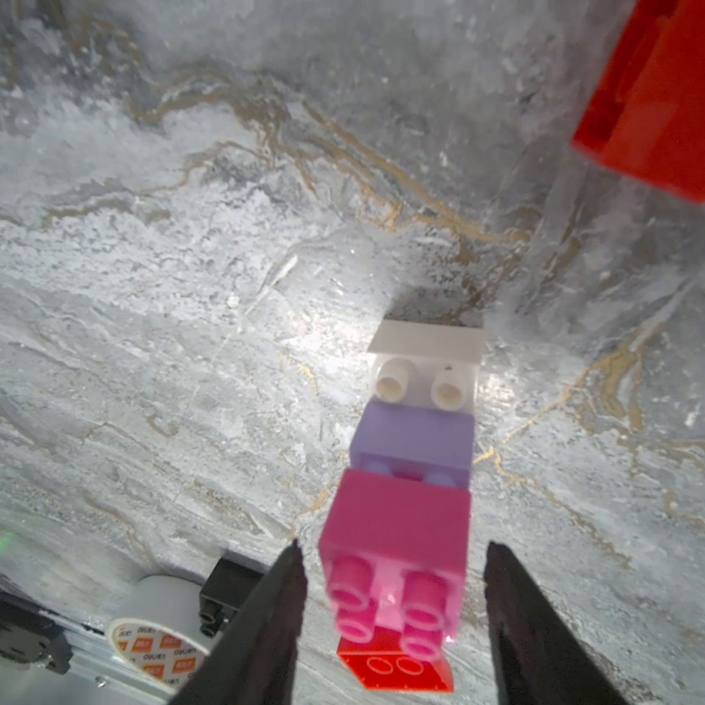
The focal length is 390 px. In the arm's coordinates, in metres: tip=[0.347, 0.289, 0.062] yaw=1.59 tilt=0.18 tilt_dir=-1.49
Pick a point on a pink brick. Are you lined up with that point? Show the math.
Pink brick: pixel (400, 536)
Spot straight below the gripper: (402, 569)
Offset right in the image: about 0.001 m
Offset up in the image: about 0.018 m
Image right, in the arm's axes = (cos(yaw), sin(yaw)) = (cos(1.59), sin(1.59)) = (-0.019, 1.000)
Image up, in the arm's axes = (-sin(yaw), cos(yaw)) = (-1.000, -0.019)
Move = offset right * image right + offset up * image up = 0.001 * (-0.019, 1.000) + 0.018 * (-1.000, -0.019) = (-0.018, 0.001) m
Target = tip + move = (0.347, 0.289) + (-0.018, 0.001) = (0.329, 0.290) m
Distance to move = sqrt((-0.018)^2 + 0.001^2) = 0.018 m
Lined up (within 0.02 m)? 0.018 < 0.02, so yes
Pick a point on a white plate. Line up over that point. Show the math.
White plate: pixel (426, 366)
Spot straight below the gripper: (402, 569)
Offset right in the image: about 0.001 m
Offset up in the image: about 0.035 m
Image right, in the arm's axes = (cos(yaw), sin(yaw)) = (cos(1.59), sin(1.59)) = (-0.019, 1.000)
Image up, in the arm's axes = (-sin(yaw), cos(yaw)) = (-1.000, -0.019)
Move = offset right * image right + offset up * image up = 0.001 * (-0.019, 1.000) + 0.035 * (-1.000, -0.019) = (-0.035, 0.000) m
Target = tip + move = (0.347, 0.289) + (-0.035, 0.000) = (0.312, 0.289) m
Distance to move = sqrt((-0.035)^2 + 0.000^2) = 0.035 m
Already lined up (within 0.02 m)? 0.035 >= 0.02, so no
